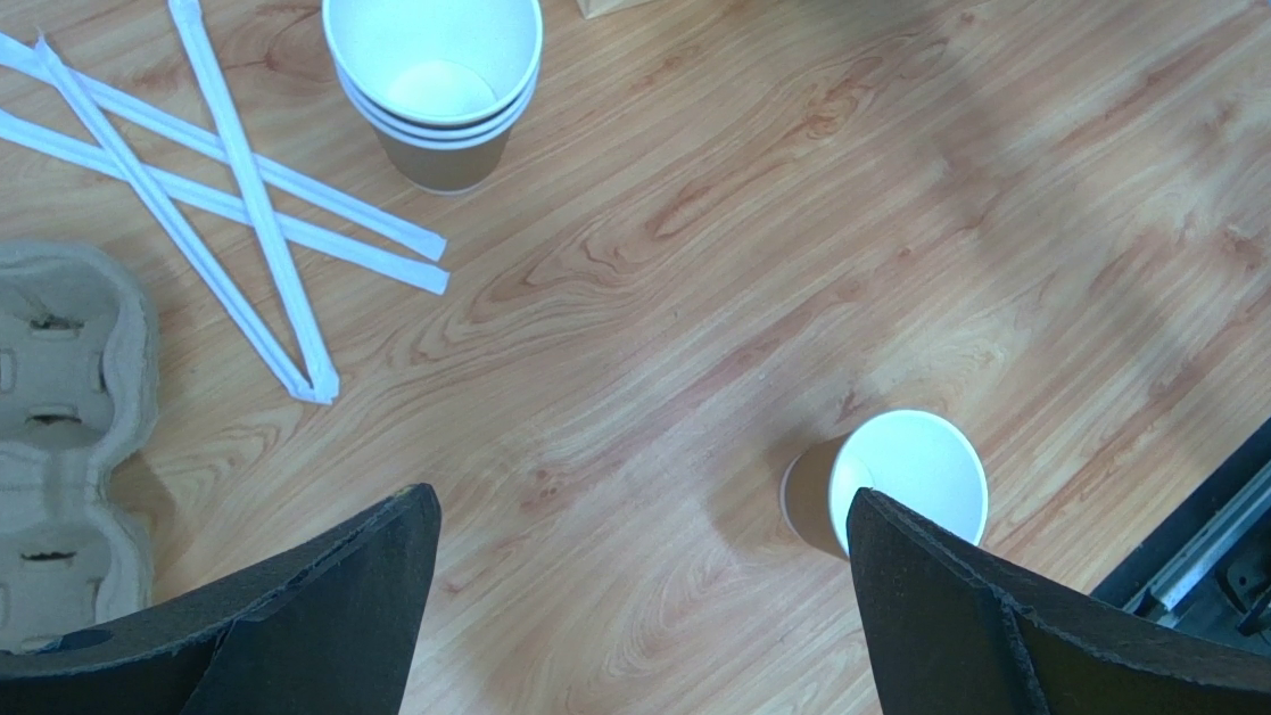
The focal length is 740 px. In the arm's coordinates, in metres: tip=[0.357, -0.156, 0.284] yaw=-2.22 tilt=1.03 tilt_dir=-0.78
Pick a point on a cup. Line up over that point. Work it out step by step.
Cup: pixel (436, 58)
Where the gripper would land: (540, 517)
Gap right in the picture ≈ -0.058 m
Gap up in the picture ≈ 0.192 m
Picture right, in the arm's axes = (cos(yaw), sin(yaw)) = (cos(-2.22), sin(-2.22)) = (-0.605, -0.797)
Picture up, in the arm's axes = (-sin(yaw), cos(yaw)) = (0.797, -0.605)
Move = gap right × picture right + gap up × picture up = -0.058 × (-0.605, -0.797) + 0.192 × (0.797, -0.605) = (0.188, -0.070) m
Target = tip + move = (0.357, -0.156) + (0.188, -0.070) = (0.545, -0.226) m
Distance to move = √(0.188² + (-0.070)²) = 0.201 m
Already lined up (within 0.02 m)? 0.201 ≥ 0.02, so no
